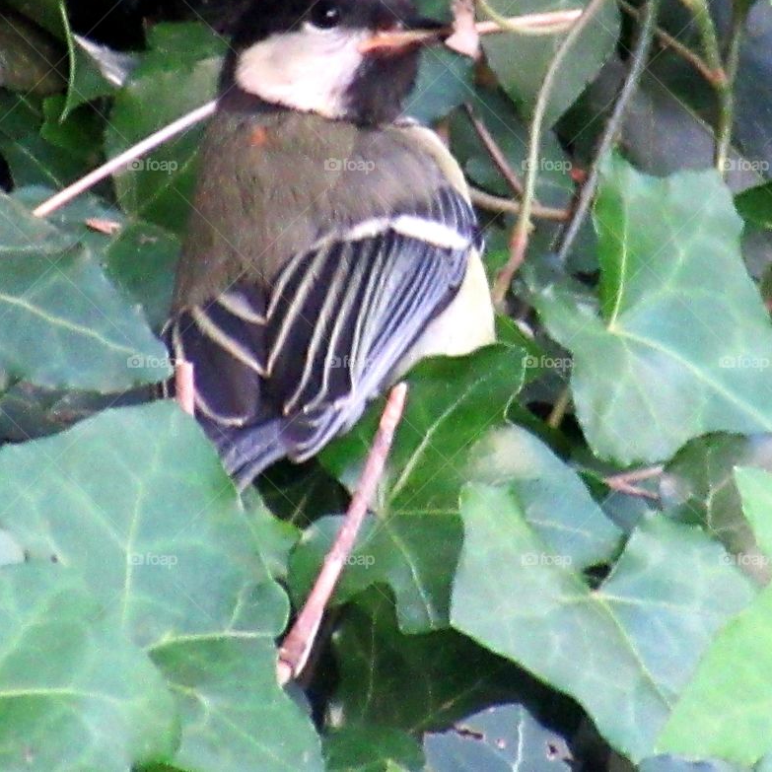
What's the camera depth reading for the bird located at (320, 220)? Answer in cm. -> 39.8 cm
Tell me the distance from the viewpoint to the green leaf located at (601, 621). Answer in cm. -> 31.8 cm
